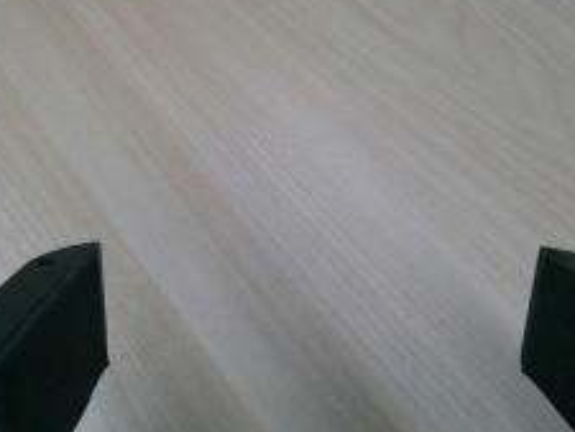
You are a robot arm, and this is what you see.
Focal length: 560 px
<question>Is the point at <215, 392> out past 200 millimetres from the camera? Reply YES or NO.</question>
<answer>NO</answer>
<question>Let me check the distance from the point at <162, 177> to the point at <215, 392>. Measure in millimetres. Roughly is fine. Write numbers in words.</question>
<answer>sixty-two millimetres</answer>
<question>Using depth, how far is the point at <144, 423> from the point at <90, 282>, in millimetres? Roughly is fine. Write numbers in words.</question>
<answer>forty-six millimetres</answer>
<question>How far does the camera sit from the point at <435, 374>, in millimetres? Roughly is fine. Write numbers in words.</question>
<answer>one hundred thirty-two millimetres</answer>
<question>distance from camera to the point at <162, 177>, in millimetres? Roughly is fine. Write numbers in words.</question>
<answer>one hundred fifty-five millimetres</answer>
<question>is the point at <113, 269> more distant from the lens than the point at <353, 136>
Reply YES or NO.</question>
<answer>NO</answer>
